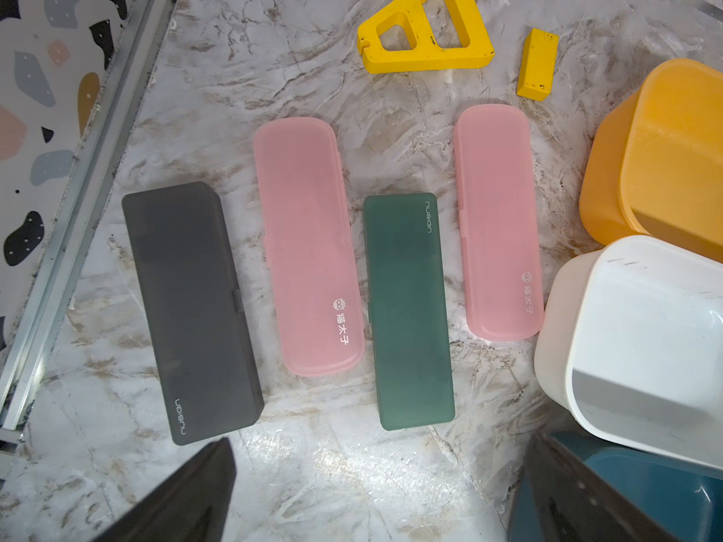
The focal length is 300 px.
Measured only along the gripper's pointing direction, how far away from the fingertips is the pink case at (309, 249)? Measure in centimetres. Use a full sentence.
Counting only the direction the gripper points, the pink case at (309, 249) is ahead of the jaw tips by 19.2 centimetres.
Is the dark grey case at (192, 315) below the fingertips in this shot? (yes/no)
No.
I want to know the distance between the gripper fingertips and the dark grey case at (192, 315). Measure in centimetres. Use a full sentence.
The separation between the fingertips and the dark grey case at (192, 315) measures 21.7 centimetres.
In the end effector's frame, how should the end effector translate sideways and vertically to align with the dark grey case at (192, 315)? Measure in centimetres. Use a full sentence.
The alignment correction needed for the dark grey case at (192, 315) in the end effector's frame is 15.3 centimetres to the left and 4.6 centimetres down.
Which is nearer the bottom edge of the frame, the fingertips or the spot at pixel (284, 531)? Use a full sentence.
The spot at pixel (284, 531) is closer to the bottom edge than the fingertips.
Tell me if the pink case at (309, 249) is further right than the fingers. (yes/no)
no
